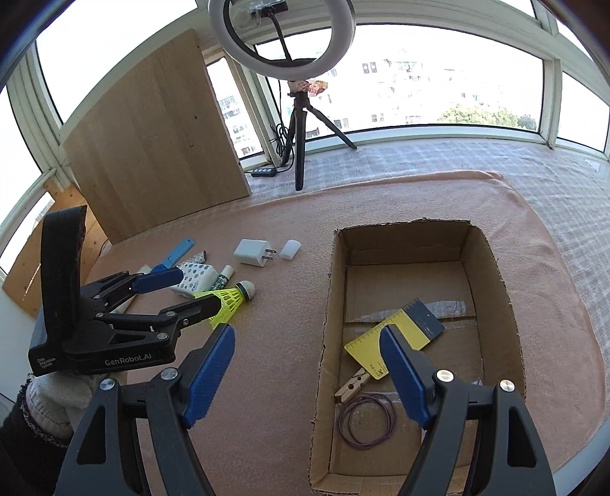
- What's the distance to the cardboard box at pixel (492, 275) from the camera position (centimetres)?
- roughly 18.2 centimetres
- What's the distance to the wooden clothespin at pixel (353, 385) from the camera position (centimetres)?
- roughly 20.1 centimetres
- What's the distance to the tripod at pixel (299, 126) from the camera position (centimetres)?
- roughly 39.6 centimetres
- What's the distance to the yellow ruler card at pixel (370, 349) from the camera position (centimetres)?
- roughly 21.7 centimetres
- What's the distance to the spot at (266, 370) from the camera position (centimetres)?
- roughly 24.5 centimetres
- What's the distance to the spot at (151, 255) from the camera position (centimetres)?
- roughly 46.5 centimetres
